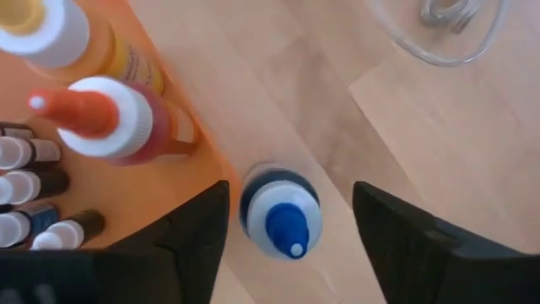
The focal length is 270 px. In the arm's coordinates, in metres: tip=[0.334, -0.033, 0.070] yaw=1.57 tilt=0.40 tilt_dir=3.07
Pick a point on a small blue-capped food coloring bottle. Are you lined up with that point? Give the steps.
Small blue-capped food coloring bottle: at (281, 211)
Going straight down, the gripper lands at: (296, 199)
Error right in the image ≈ -0.007 m
Error up in the image ≈ -0.001 m
Image right, in the arm's axes = (cos(yaw), sin(yaw)) = (cos(1.57), sin(1.57)) = (0.001, 1.000)
Image up, in the arm's axes = (-sin(yaw), cos(yaw)) = (-1.000, 0.001)
Move = error right * image right + error up * image up = -0.007 * (0.001, 1.000) + (-0.001) * (-1.000, 0.001) = (0.001, -0.007) m
Goal = tip + move = (0.334, -0.033) + (0.001, -0.007) = (0.335, -0.040) m
Distance to move = sqrt(0.001^2 + (-0.007)^2) = 0.007 m
Lined up (within 0.02 m)? 0.007 < 0.02, so yes
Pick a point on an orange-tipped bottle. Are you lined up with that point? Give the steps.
Orange-tipped bottle: at (109, 118)
Going straight down, the gripper lands at: (296, 199)
Error right in the image ≈ -0.061 m
Error up in the image ≈ 0.028 m
Image right, in the arm's axes = (cos(yaw), sin(yaw)) = (cos(1.57), sin(1.57)) = (0.001, 1.000)
Image up, in the arm's axes = (-sin(yaw), cos(yaw)) = (-1.000, 0.001)
Move = error right * image right + error up * image up = -0.061 * (0.001, 1.000) + 0.028 * (-1.000, 0.001) = (-0.028, -0.061) m
Goal = tip + move = (0.334, -0.033) + (-0.028, -0.061) = (0.306, -0.094) m
Distance to move = sqrt((-0.028)^2 + (-0.061)^2) = 0.067 m
Lined up (within 0.02 m)? 0.067 >= 0.02, so no
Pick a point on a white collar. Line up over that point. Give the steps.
White collar: at (59, 33)
Going straight down, the gripper lands at: (296, 199)
Error right in the image ≈ -0.080 m
Error up in the image ≈ 0.057 m
Image right, in the arm's axes = (cos(yaw), sin(yaw)) = (cos(1.57), sin(1.57)) = (0.001, 1.000)
Image up, in the arm's axes = (-sin(yaw), cos(yaw)) = (-1.000, 0.001)
Move = error right * image right + error up * image up = -0.080 * (0.001, 1.000) + 0.057 * (-1.000, 0.001) = (-0.057, -0.080) m
Goal = tip + move = (0.334, -0.033) + (-0.057, -0.080) = (0.277, -0.113) m
Distance to move = sqrt((-0.057)^2 + (-0.080)^2) = 0.098 m
Lined up before moving (within 0.02 m)? 0.098 >= 0.02, so no
